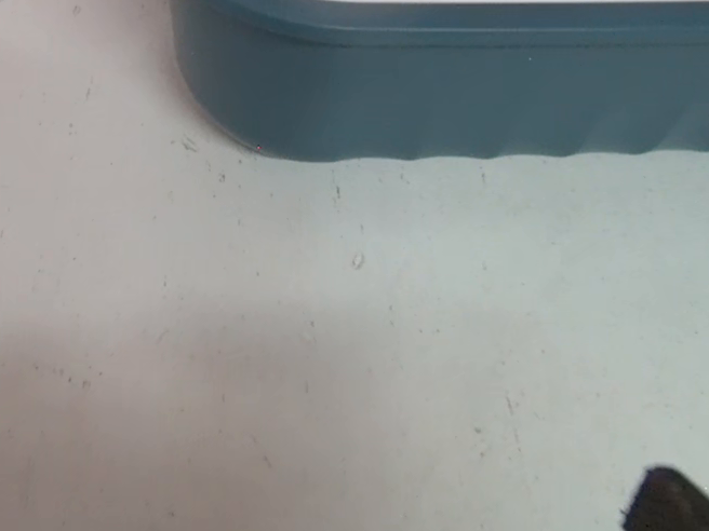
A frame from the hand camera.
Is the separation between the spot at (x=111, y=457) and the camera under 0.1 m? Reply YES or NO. NO.
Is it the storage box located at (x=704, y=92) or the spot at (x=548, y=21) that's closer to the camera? The spot at (x=548, y=21).
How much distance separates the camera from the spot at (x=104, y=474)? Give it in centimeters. About 16.3 cm.
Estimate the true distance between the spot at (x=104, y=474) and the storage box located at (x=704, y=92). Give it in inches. About 6.6 in.
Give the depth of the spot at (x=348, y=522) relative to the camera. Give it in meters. About 0.170 m.
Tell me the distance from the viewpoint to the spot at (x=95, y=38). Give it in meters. About 0.218 m.
